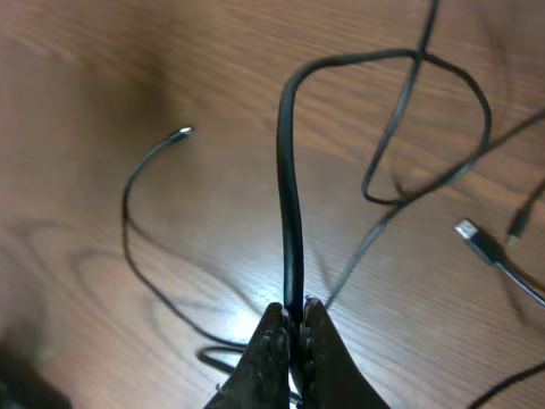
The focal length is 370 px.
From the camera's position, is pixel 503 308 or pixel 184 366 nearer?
pixel 503 308

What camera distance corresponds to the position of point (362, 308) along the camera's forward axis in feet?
1.083

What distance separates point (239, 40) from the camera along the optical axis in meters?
0.381

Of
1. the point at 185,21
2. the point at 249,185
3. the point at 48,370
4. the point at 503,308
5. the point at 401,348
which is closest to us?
the point at 503,308

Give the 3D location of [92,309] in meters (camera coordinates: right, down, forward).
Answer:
(-0.207, 0.121, 0.430)

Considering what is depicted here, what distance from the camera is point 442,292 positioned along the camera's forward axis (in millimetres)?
308

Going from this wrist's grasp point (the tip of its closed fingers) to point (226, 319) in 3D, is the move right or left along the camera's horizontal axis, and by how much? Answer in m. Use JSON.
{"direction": "left", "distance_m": 0.049}

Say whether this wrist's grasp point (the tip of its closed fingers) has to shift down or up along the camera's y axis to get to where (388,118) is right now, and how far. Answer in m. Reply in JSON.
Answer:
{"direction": "up", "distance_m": 0.112}

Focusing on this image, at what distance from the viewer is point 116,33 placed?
434mm

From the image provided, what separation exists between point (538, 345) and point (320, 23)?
33.8 cm

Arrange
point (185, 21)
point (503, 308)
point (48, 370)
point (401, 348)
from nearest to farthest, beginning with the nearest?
point (503, 308)
point (401, 348)
point (185, 21)
point (48, 370)

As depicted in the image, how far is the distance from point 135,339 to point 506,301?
1.205ft

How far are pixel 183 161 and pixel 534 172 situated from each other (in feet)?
1.070

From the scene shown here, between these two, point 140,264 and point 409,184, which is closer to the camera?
point 409,184

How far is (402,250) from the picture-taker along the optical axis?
320mm

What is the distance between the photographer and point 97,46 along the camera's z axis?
0.443m

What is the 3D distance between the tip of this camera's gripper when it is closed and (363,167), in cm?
26.2

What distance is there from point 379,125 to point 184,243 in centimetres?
23.0

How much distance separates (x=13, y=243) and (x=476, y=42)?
56.3 centimetres

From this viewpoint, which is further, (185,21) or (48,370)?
(48,370)

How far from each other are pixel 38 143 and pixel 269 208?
319 mm

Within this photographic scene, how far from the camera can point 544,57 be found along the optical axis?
28.9 cm

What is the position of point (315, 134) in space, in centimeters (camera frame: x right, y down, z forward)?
(4.1, -6.7, 35.0)

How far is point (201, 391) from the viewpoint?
38.1 cm

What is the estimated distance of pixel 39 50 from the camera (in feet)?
1.555

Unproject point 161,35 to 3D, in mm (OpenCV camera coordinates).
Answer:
(-123, -188, 413)

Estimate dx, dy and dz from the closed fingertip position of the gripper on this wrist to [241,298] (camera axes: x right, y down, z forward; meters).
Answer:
(-0.034, 0.059, 0.275)
